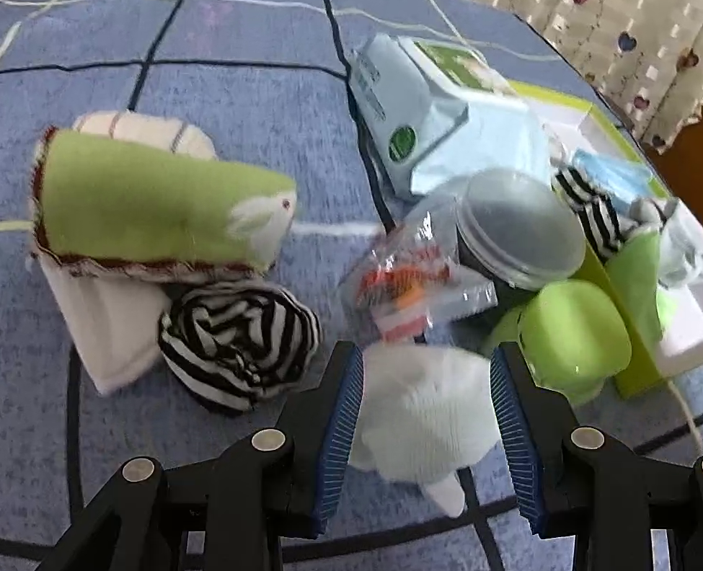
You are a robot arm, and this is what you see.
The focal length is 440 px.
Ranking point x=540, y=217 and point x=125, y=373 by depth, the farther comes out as point x=540, y=217.
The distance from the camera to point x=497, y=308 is 0.21 m.
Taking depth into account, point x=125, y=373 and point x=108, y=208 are 0.06 m apart.
